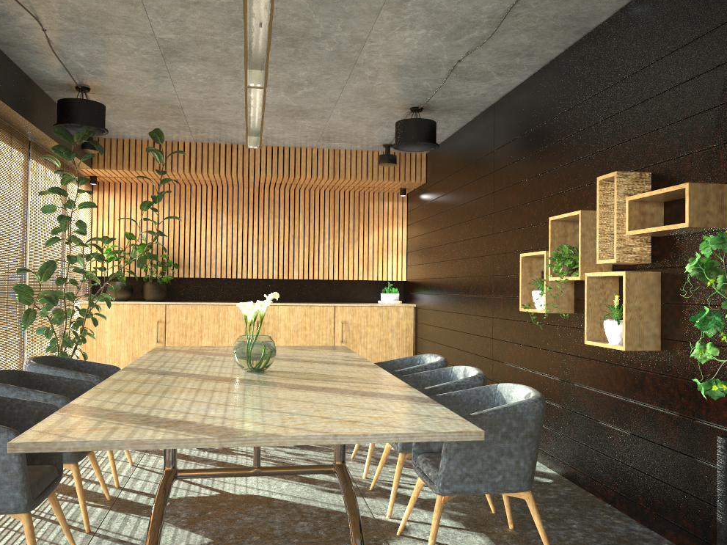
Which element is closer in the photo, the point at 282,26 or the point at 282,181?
the point at 282,26

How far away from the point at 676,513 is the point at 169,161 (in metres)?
7.36

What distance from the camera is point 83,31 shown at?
5091 mm

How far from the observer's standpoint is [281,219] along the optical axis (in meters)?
10.3

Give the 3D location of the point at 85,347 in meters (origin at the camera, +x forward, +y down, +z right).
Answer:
(9.15, 1.06, -3.92)

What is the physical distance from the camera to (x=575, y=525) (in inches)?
165

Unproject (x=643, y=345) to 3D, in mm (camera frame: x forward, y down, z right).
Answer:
(4045, 451, 1738)

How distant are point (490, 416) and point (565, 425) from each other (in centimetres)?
211

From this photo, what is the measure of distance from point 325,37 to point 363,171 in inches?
166

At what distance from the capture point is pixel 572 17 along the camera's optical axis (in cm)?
475

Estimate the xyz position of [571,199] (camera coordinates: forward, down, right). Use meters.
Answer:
(5.23, -0.58, 1.66)

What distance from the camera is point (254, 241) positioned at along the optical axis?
1019cm

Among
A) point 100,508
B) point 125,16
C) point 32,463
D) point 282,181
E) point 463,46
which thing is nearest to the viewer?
point 32,463

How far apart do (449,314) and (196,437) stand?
6.10 meters

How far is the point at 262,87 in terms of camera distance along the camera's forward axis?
177 inches

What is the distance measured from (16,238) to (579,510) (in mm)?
5829

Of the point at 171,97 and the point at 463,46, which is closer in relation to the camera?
the point at 463,46

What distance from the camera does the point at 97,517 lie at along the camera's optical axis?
4.20 metres

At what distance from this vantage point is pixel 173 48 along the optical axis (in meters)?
5.43

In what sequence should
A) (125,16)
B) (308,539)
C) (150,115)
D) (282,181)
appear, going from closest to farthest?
(308,539)
(125,16)
(150,115)
(282,181)

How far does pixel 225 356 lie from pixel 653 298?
10.8ft

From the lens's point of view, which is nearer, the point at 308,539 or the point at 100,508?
the point at 308,539

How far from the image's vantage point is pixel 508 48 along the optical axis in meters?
5.35
